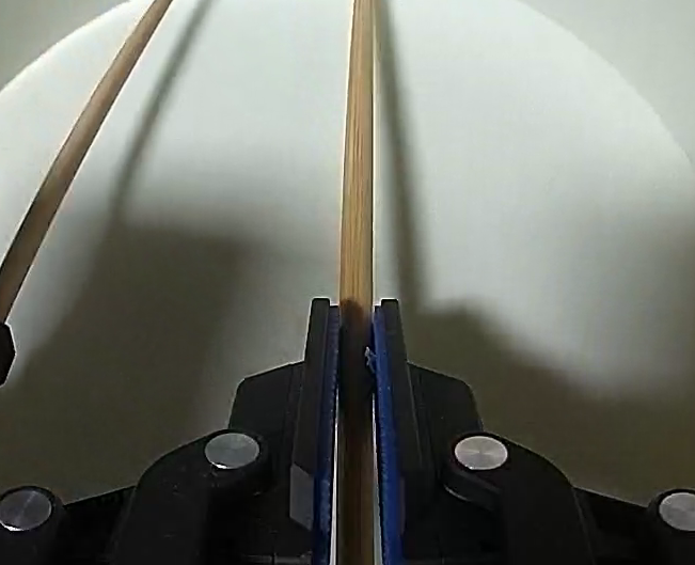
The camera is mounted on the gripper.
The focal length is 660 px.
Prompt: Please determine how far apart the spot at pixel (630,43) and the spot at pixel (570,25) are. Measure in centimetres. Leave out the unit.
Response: 2.2

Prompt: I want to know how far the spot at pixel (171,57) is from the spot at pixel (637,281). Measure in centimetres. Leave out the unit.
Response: 15.2

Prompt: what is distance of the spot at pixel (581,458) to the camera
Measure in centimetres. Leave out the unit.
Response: 13.5

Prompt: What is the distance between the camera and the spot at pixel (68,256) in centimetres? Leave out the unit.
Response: 17.9

